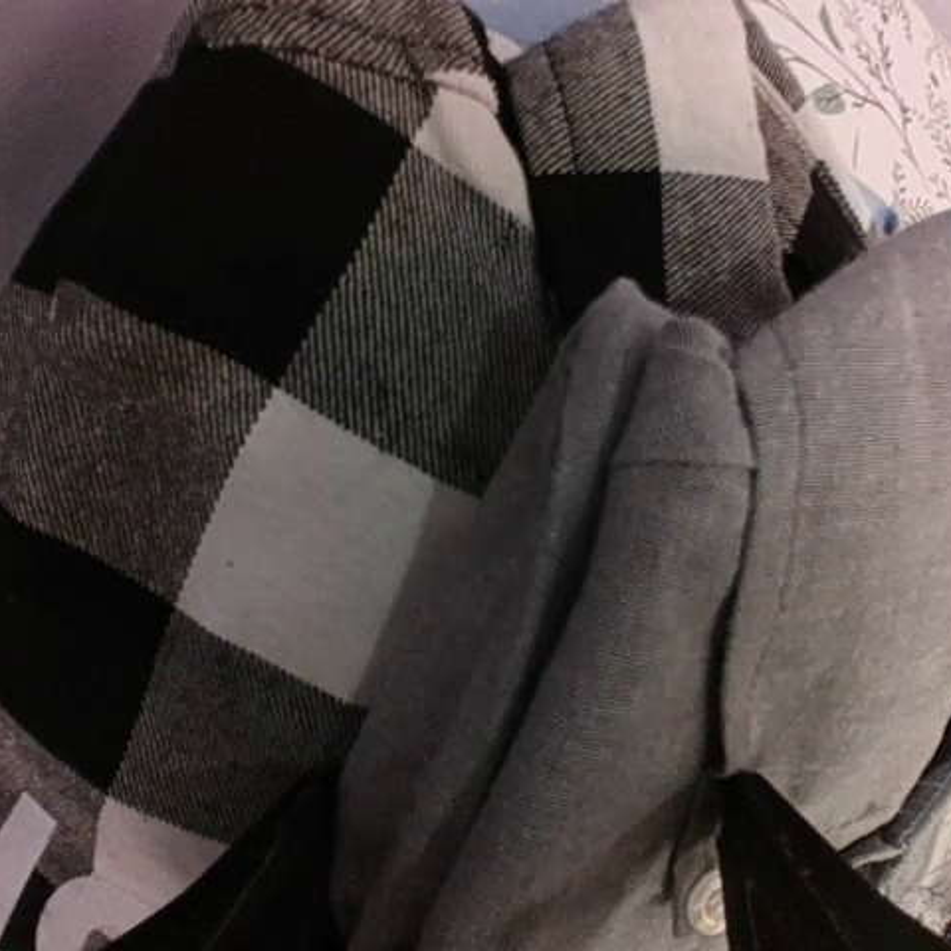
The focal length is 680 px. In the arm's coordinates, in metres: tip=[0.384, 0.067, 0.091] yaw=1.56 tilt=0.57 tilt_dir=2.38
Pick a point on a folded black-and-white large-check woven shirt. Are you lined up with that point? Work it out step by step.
Folded black-and-white large-check woven shirt: pixel (201, 397)
Spot straight below the gripper: (530, 807)
Offset right in the image ≈ -0.044 m
Offset up in the image ≈ 0.062 m
Image right, in the arm's axes = (cos(yaw), sin(yaw)) = (cos(1.56), sin(1.56)) = (0.011, 1.000)
Image up, in the arm's axes = (-sin(yaw), cos(yaw)) = (-1.000, 0.011)
Move = offset right × image right + offset up × image up = -0.044 × (0.011, 1.000) + 0.062 × (-1.000, 0.011) = (-0.062, -0.043) m
New position = tip + move = (0.384, 0.067) + (-0.062, -0.043) = (0.322, 0.024) m
Distance to move = √((-0.062)² + (-0.043)²) = 0.075 m
Lined up (within 0.02 m)? 0.075 ≥ 0.02, so no
